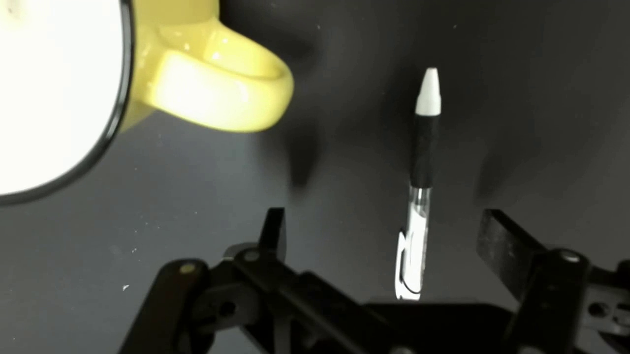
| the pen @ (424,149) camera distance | 16.3 cm |
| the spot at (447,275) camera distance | 20.5 cm |
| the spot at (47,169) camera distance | 8.6 cm |
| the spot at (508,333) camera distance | 7.4 cm |
